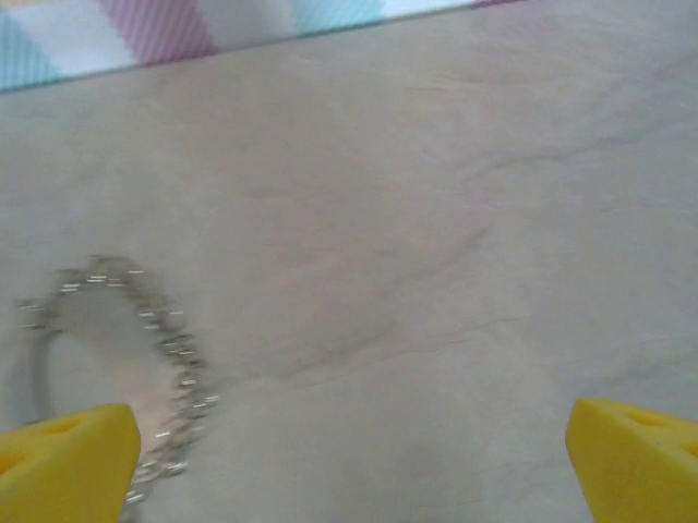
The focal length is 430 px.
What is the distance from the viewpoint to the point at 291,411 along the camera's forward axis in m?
0.28

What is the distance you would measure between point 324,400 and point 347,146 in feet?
0.68

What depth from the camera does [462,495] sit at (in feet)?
0.80

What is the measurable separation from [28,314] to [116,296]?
0.249 ft

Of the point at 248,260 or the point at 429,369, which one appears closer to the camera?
the point at 429,369

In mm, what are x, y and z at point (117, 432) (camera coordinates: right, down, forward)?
(-47, 35, 88)

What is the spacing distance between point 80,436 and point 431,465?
8.71 inches

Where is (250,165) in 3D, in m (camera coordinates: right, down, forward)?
(-0.081, -0.085, 0.372)

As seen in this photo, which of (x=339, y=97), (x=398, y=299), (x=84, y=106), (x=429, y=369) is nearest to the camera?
(x=429, y=369)

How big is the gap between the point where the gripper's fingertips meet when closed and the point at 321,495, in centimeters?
19.3

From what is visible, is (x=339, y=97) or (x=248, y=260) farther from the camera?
(x=339, y=97)

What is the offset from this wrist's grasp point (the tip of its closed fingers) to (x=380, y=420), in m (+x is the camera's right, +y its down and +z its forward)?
(0.021, 0.064, 0.176)

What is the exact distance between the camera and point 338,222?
0.33 m

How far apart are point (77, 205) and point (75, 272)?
0.07 m

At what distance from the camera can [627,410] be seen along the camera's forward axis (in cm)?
8.3

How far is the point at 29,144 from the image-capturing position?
1.404ft

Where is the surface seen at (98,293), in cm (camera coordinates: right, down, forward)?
(-19.6, 2.5, 34.0)

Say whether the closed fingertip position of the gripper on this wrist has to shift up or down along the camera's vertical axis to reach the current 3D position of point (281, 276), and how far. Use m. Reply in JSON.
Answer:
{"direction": "up", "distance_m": 0.025}

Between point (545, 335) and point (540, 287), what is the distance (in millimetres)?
33

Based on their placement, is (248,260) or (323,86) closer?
(248,260)

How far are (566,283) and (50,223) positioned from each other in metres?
0.42

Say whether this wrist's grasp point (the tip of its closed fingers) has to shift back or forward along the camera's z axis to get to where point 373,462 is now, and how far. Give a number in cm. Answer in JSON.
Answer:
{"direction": "forward", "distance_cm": 16.6}

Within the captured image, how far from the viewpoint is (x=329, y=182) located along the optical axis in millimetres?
351

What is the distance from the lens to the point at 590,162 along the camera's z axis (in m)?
0.32

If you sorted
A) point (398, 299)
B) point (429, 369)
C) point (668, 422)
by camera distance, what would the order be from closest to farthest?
point (668, 422) → point (429, 369) → point (398, 299)

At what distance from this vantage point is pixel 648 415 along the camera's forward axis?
0.08 meters

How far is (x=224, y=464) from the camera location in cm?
27.0
